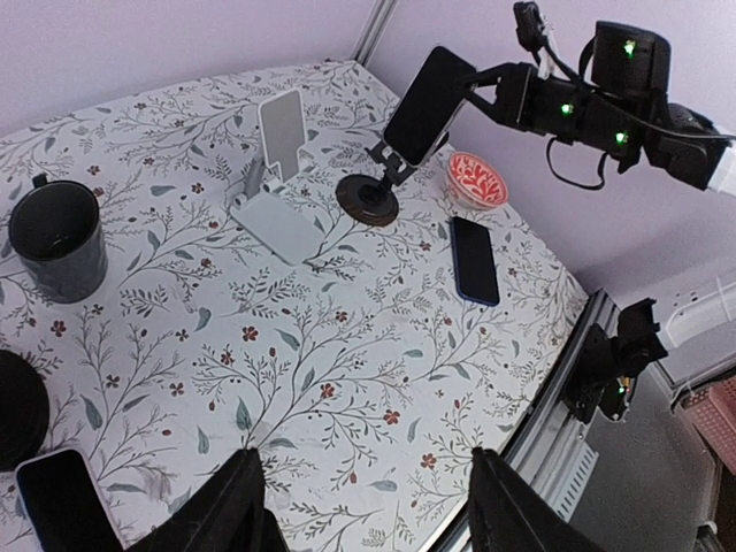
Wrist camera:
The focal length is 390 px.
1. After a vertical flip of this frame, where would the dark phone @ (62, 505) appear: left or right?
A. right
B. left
B
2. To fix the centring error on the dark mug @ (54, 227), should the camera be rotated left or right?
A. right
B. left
B
